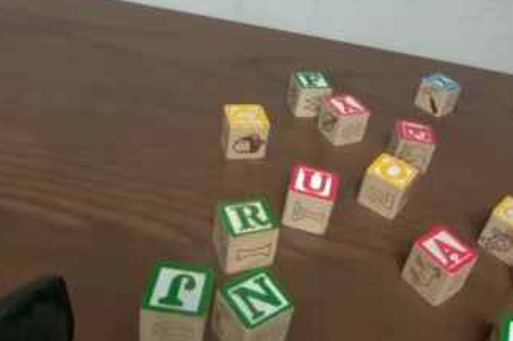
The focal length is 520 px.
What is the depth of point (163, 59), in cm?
50.0
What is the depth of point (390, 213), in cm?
36.5
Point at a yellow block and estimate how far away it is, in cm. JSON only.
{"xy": [512, 210], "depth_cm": 35.2}
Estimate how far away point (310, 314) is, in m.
0.29
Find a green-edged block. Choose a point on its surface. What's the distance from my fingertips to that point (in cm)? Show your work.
Where the fingertips would meet: pixel (304, 305), depth ~ 9.5 cm
Green-edged block: pixel (177, 294), depth ~ 24.7 cm
Forward = object depth - fingertip depth = 24.7 - 9.5 = 15.2 cm
Right of the fingertips ~ -6.3 cm
Down from the fingertips ~ 4.9 cm
Straight-line distance = sqrt(forward**2 + right**2 + down**2) = sqrt(15.2**2 + (-6.3)**2 + 4.9**2) = 17.2 cm
